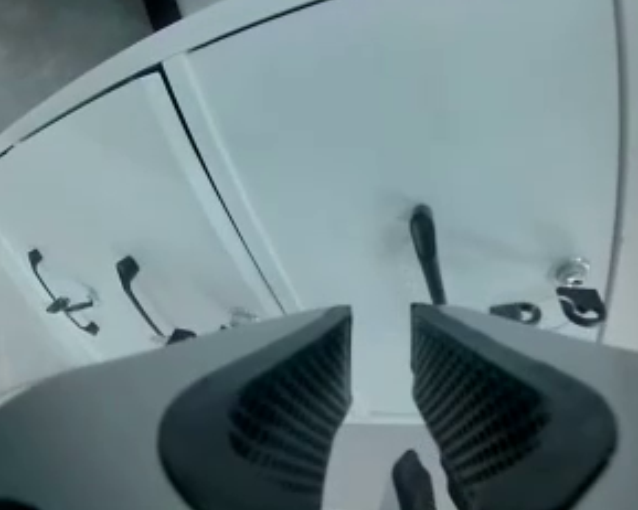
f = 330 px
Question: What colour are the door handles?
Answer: The door handles are black.

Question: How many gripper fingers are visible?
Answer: Two fingers.

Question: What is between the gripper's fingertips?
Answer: Nothing, just a gap.

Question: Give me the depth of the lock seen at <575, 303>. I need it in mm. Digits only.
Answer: 141

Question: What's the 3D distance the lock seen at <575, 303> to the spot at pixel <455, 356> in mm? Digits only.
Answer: 103

